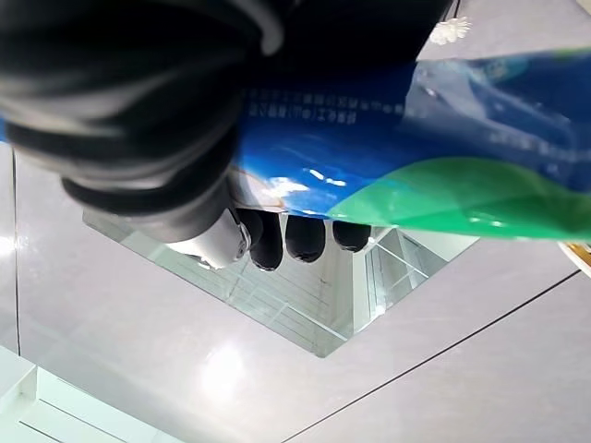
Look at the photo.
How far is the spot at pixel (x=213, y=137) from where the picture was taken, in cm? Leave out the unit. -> 6.5
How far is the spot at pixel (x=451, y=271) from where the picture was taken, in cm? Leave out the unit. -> 65.3
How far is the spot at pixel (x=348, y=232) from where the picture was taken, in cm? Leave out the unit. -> 12.6
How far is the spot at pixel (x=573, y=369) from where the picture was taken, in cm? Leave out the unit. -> 71.9
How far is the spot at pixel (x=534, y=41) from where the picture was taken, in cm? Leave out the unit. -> 42.0
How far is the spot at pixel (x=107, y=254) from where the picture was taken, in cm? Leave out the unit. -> 75.2
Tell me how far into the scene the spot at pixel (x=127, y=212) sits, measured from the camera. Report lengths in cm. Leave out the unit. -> 6.5
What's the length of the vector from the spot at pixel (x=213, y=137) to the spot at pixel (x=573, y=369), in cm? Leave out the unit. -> 105.9
